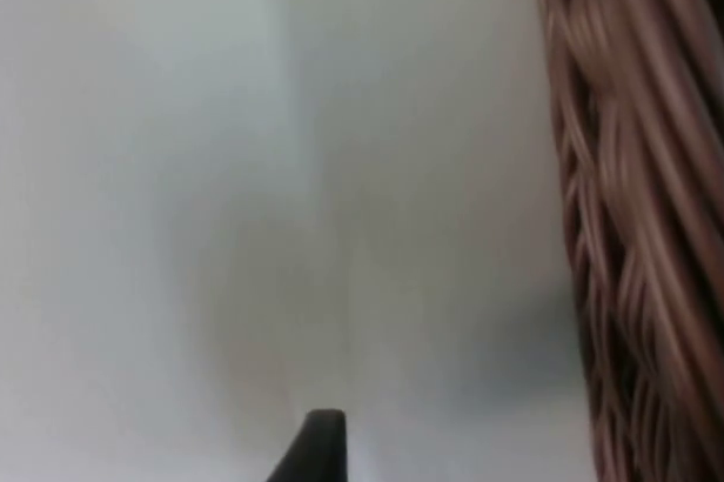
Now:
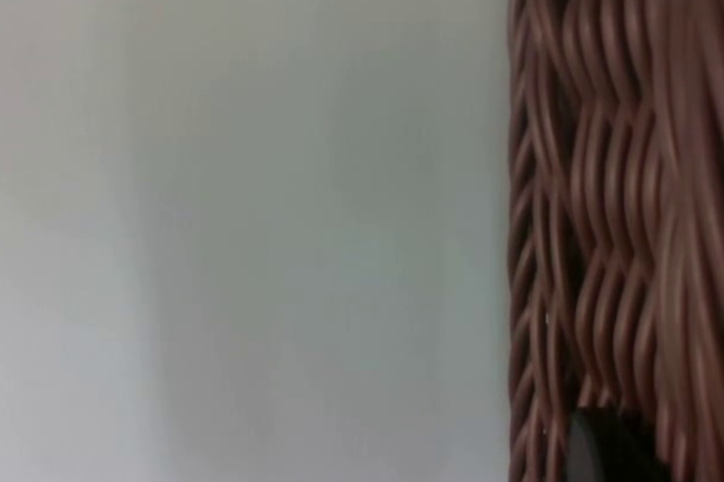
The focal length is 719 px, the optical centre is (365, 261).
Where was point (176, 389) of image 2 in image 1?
out of view
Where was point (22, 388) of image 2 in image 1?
out of view
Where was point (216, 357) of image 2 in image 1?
out of view
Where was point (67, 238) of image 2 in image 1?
out of view
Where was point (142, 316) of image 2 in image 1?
out of view
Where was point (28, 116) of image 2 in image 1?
out of view
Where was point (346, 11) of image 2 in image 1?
[442, 149]
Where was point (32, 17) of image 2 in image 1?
out of view
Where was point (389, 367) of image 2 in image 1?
out of view
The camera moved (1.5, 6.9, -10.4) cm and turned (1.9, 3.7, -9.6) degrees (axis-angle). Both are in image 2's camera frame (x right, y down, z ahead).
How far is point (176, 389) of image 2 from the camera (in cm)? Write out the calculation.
In image 1: out of view, so can't triangulate
Depth by eye ≈ 24.5 cm
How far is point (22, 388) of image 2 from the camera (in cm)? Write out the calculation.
In image 1: out of view, so can't triangulate
Depth by eye ≈ 23.0 cm
